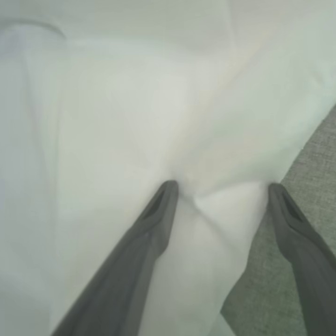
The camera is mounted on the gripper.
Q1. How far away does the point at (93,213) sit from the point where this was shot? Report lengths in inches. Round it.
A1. Its depth is about 4 in.

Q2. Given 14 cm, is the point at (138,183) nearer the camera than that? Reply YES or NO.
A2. YES

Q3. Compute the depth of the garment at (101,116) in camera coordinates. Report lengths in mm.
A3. It's about 118 mm away.

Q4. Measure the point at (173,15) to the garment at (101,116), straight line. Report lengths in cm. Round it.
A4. I'd say 6 cm.

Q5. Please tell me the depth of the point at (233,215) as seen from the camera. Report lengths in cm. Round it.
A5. Roughly 9 cm from the viewpoint.

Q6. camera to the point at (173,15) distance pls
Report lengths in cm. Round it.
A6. Approximately 11 cm.

